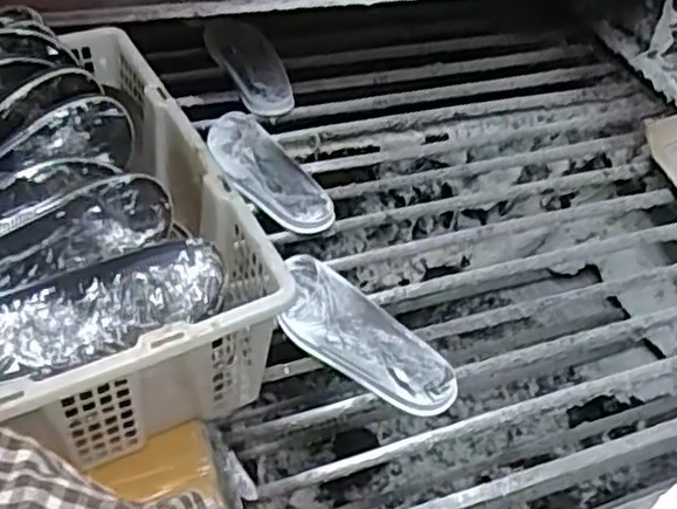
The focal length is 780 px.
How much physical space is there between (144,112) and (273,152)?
293 millimetres

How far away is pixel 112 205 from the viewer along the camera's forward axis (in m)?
0.694

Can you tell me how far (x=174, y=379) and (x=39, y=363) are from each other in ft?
0.359

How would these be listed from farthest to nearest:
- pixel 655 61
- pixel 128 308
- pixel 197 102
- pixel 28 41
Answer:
pixel 655 61 > pixel 197 102 > pixel 28 41 > pixel 128 308

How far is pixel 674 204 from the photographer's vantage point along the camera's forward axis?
1.151m

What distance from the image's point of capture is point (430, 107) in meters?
1.277

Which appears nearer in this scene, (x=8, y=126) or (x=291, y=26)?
(x=8, y=126)

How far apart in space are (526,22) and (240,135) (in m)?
0.656

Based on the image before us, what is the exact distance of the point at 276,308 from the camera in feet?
2.071

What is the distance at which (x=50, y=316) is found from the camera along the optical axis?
617 millimetres

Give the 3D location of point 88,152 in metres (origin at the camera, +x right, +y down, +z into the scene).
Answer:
(-0.232, -0.094, 0.731)

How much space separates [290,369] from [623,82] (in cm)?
85.9

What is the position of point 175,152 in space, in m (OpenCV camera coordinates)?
(-0.169, -0.106, 0.820)

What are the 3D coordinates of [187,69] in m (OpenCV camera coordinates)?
(-0.242, -0.296, 1.260)

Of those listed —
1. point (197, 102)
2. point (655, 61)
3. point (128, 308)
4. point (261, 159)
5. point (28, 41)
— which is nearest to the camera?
point (128, 308)

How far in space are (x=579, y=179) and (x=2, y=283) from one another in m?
0.842

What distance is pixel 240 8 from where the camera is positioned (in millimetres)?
972

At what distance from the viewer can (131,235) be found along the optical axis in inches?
27.63

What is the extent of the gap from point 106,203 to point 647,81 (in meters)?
0.985

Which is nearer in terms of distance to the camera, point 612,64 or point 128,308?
point 128,308

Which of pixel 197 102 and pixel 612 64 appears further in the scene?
pixel 612 64

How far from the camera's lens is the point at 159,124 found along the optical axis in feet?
2.679

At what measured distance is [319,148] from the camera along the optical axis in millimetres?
1163
